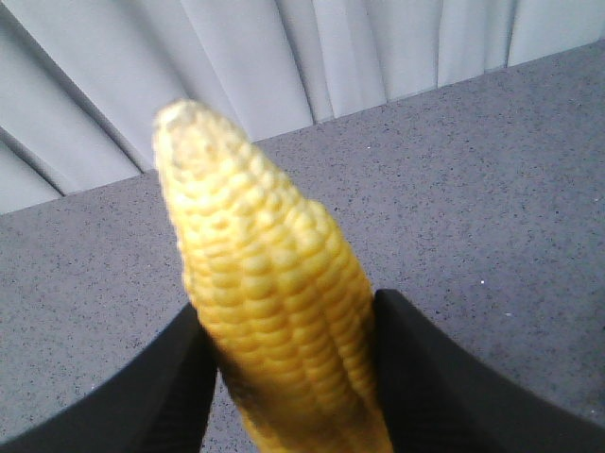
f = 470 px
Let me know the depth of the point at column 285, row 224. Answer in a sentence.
Along the camera's viewing axis, the point at column 285, row 224 is 0.093 m out.
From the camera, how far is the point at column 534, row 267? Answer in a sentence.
The scene depth at the point at column 534, row 267 is 0.441 m.
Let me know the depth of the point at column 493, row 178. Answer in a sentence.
Seen from the camera, the point at column 493, row 178 lies at a depth of 0.500 m.
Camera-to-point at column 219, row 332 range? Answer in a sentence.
In this image, the depth of the point at column 219, row 332 is roughly 0.099 m.
